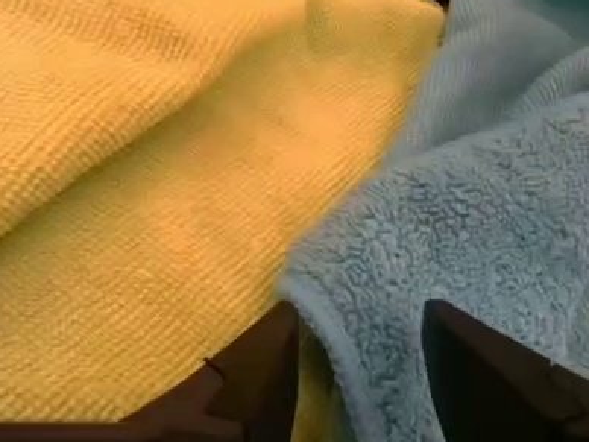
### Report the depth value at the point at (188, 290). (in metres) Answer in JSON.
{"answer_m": 0.114}

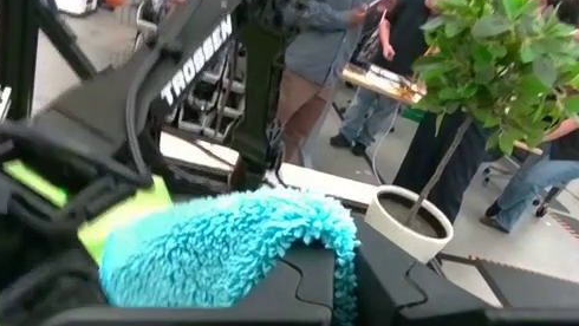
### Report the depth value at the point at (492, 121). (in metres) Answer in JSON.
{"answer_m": 0.474}

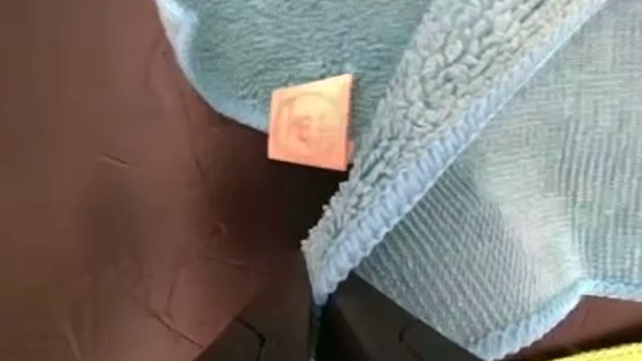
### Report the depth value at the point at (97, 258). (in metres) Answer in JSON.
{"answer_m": 0.136}

